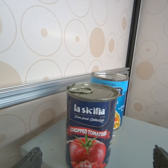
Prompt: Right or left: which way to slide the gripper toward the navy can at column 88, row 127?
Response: left

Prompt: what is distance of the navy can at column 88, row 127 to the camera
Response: ~14.2 cm

